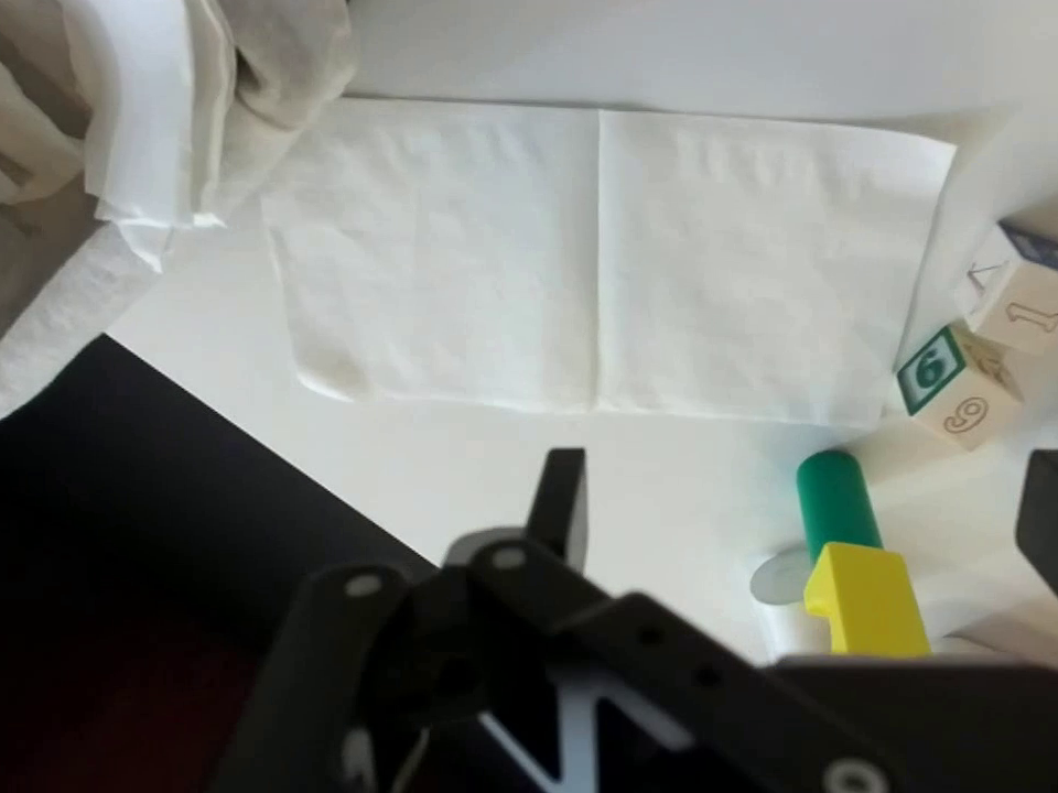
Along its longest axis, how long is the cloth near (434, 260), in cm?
approximately 24.3 cm

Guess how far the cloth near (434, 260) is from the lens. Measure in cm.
approximately 30.8 cm

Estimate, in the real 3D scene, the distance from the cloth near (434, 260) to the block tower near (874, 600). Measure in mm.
approximately 204 mm

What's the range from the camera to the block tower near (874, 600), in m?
approximately 0.284 m

